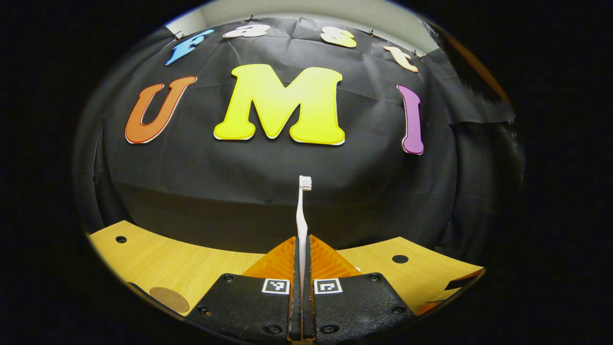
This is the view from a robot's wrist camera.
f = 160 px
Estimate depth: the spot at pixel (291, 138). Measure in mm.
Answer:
Approximately 372 mm
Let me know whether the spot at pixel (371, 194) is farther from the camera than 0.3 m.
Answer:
Yes
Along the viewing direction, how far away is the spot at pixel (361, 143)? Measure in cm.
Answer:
Approximately 40.5 cm
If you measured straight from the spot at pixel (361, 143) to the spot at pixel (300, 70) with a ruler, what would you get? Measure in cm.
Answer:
Approximately 32.6 cm
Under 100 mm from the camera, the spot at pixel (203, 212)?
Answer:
No
